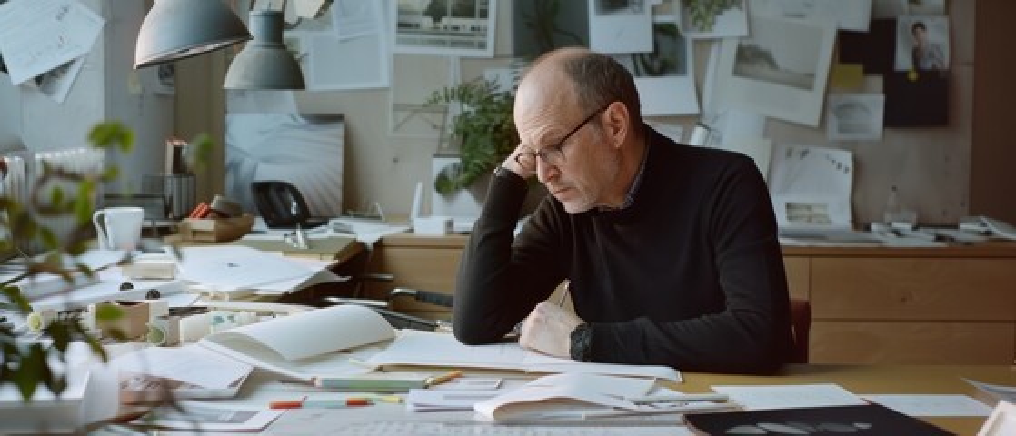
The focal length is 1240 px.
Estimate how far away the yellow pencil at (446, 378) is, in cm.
179.1
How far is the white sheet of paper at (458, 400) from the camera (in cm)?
164.8
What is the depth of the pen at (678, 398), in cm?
166.3
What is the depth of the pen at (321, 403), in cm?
164.1
